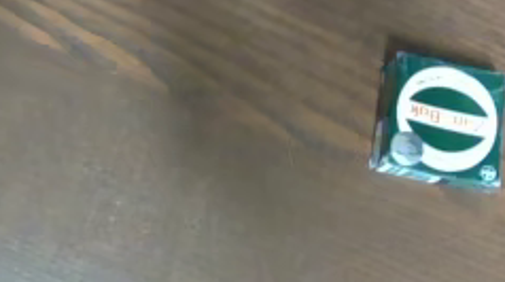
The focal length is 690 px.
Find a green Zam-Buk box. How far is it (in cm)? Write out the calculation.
Position in the image: (442, 98)
Endpoints: (379, 112), (501, 129)
Span in the image = √((501 - 379)² + (129 - 112)²) = 123 px
Actual span ≈ 6.5 cm
Depth = focal length × actual span / span in the image = 690 × 6.5 / 123 = 36.5 cm
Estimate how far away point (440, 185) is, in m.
0.381
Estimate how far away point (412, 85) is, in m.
0.365
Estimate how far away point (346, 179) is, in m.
0.376
